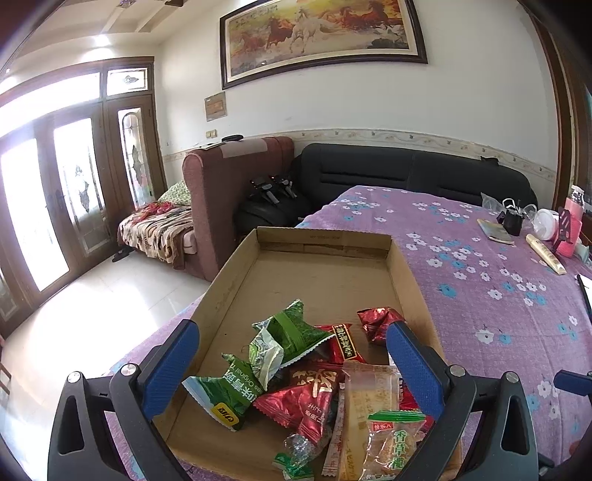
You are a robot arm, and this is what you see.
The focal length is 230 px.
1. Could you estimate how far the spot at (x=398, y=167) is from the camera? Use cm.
130.6 cm
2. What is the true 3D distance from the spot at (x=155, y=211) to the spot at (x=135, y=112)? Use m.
1.641 m
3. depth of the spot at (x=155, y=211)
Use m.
1.939 m
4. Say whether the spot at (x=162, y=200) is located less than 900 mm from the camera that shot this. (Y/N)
N
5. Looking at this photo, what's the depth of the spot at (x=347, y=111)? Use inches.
58.4 in
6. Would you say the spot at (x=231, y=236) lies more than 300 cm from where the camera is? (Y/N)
N
